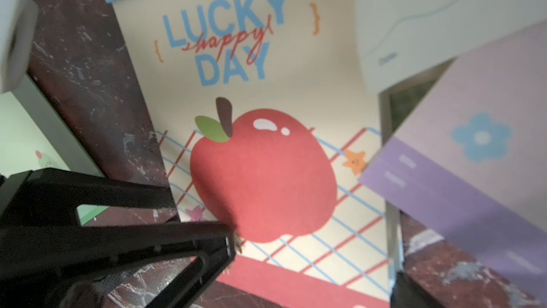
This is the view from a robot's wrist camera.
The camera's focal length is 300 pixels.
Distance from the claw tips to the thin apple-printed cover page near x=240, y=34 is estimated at 7.6 cm.
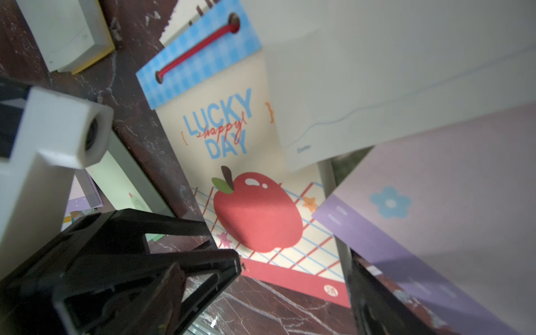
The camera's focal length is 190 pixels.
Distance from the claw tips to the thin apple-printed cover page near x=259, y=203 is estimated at 3.2 cm.
